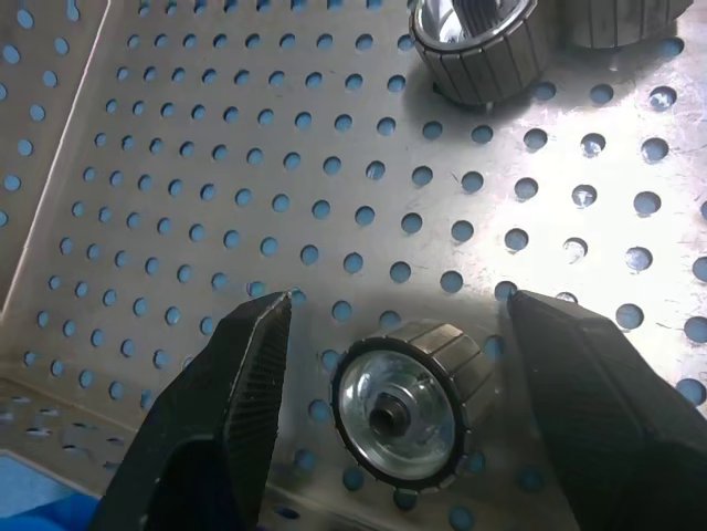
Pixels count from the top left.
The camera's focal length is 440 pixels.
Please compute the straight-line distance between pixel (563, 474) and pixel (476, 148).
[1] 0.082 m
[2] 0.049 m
[1]
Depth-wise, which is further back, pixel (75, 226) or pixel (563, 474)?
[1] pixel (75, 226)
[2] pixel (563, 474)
[1]
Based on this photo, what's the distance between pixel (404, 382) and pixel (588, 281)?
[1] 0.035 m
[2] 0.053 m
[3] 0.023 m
[2]
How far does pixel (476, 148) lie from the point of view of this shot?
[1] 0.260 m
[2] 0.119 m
[2]
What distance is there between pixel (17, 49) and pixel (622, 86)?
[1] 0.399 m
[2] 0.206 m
[2]
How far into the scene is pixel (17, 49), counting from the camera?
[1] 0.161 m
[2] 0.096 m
[1]
